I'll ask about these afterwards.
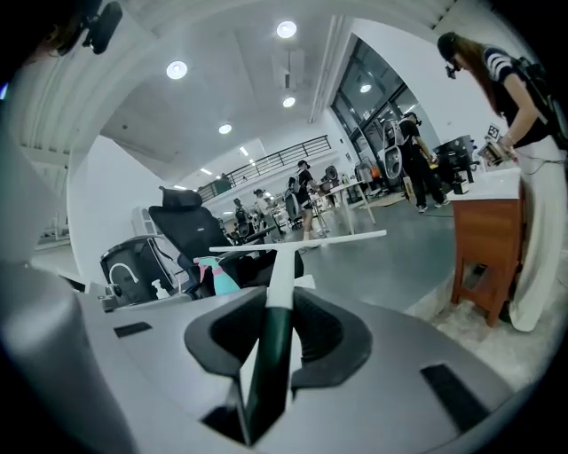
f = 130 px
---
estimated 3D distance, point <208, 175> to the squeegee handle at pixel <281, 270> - 7.51 metres
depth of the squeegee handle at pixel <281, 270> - 0.11 metres
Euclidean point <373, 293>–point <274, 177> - 5.57 metres
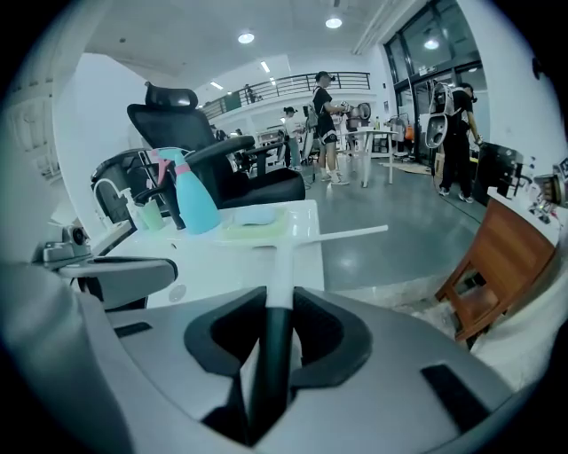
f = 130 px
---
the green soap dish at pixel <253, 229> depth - 0.24 metres
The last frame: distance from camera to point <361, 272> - 0.66 metres
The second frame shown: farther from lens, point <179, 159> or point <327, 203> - point <327, 203>
